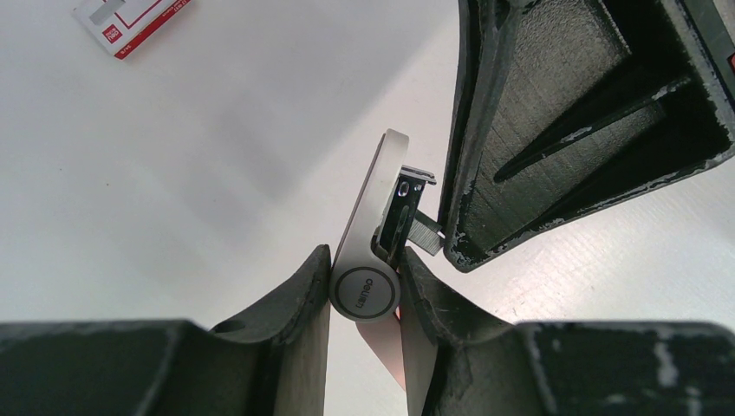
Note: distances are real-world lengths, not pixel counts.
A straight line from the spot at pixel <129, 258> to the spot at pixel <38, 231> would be 6.9cm long.
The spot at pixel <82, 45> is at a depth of 26.5cm.
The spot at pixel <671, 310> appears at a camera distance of 26.3cm.
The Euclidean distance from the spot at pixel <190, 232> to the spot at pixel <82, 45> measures 15.5cm.
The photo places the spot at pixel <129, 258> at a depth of 26.6cm.
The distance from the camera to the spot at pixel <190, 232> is 26.5cm.
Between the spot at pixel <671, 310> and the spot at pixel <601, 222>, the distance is 8.1cm.
